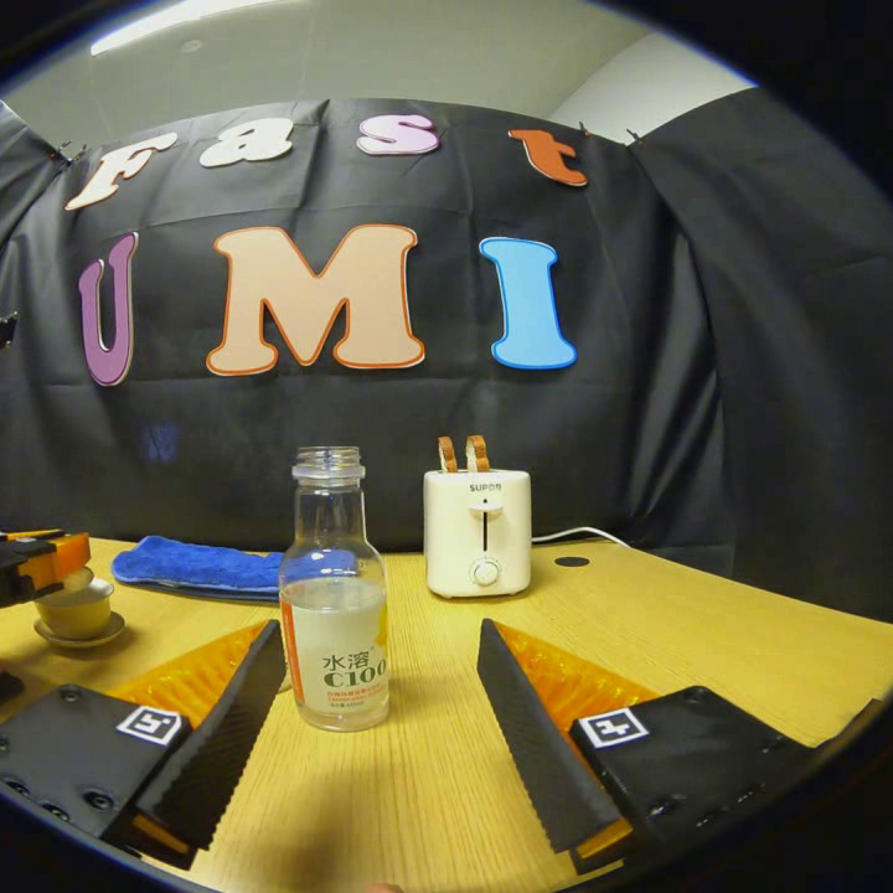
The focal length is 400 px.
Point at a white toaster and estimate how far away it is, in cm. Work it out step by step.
Pixel: (475, 531)
Opposite edges: (423, 517), (532, 517)
Span in the image = 532 - 423 = 109 px
Actual span ≈ 12.6 cm
Depth = focal length · actual span / span in the image = 400 · 12.6 / 109 = 46.2 cm
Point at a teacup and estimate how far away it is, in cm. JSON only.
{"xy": [76, 612], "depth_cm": 23.1}
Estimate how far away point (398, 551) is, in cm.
68.2
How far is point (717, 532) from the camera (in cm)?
65.3
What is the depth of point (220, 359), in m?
0.614
